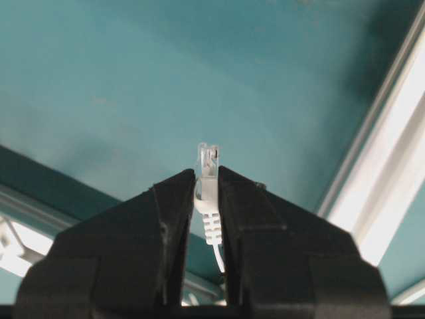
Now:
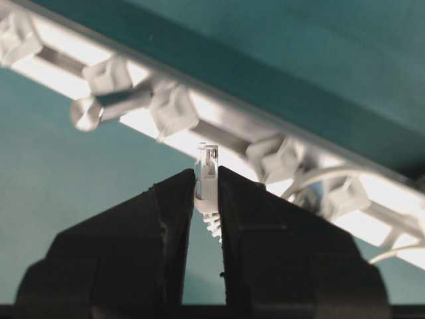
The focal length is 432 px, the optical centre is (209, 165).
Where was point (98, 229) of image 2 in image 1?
on the gripper
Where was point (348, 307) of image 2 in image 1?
on the gripper
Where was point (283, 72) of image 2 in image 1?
[107, 197]
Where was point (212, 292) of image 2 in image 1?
out of view
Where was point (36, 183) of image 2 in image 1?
out of view
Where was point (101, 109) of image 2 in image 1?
out of view
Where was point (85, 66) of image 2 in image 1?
out of view
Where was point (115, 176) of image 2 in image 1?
out of view
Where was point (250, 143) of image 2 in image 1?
hidden
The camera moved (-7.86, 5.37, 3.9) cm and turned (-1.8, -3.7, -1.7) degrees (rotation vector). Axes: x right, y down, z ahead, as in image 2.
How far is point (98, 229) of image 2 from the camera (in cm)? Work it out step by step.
Same point in image 1: it moves with the camera, so can't triangulate
Estimated depth: about 8.9 cm
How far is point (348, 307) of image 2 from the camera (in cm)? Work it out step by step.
Same point in image 1: it moves with the camera, so can't triangulate
Estimated depth: about 6.9 cm
